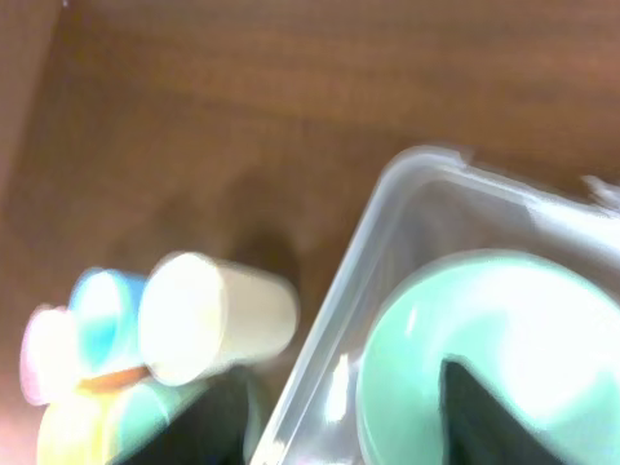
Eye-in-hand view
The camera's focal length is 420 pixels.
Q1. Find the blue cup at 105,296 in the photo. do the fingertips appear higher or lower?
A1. The fingertips are lower in the photo.

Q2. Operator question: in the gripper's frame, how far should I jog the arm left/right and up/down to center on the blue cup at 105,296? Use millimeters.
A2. The sideways and vertical offset from the gripper's axis to the blue cup at 105,296 is 185mm to the left and 114mm down.

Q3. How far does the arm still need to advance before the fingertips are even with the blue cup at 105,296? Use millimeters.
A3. Measured along the approach axis, the fingertips are short of the blue cup at 105,296 by 207mm.

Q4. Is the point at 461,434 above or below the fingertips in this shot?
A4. The point at 461,434 appears below the fingertips in the shot.

